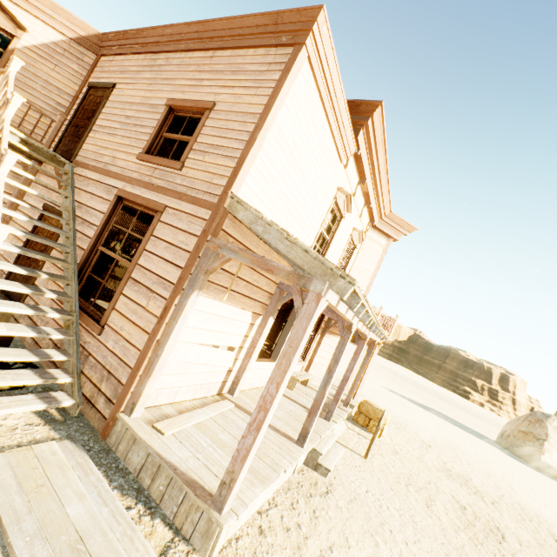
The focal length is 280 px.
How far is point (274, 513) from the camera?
4.02m

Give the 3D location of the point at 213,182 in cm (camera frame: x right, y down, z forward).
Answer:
(-103, -152, 441)

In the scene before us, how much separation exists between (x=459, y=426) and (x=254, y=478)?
2494 centimetres

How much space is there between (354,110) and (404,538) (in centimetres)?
881

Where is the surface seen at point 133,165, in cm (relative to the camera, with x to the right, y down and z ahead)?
(-281, -219, 540)

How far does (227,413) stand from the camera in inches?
210

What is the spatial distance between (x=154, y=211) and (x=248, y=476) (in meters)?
4.39

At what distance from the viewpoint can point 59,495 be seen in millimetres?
2848

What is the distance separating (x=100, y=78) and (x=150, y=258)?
5.78m

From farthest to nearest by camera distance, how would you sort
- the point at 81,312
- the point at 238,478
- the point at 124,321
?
the point at 81,312 > the point at 124,321 > the point at 238,478

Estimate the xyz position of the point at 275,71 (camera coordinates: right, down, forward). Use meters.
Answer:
(-0.05, -3.35, 4.51)

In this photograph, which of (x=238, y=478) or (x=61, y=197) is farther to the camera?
(x=61, y=197)

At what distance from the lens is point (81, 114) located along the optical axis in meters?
6.88

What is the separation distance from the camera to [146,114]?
18.7 ft

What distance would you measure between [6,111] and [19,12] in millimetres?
4912

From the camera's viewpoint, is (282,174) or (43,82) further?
(43,82)

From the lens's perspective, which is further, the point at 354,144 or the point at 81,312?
the point at 354,144

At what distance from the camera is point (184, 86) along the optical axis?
5.43m

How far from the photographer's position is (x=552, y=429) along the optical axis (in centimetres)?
2038

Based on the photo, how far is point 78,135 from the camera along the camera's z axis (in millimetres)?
6637

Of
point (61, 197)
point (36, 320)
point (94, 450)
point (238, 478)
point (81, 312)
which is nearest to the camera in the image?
point (238, 478)

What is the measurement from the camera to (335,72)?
5.11 metres

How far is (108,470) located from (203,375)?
203 centimetres
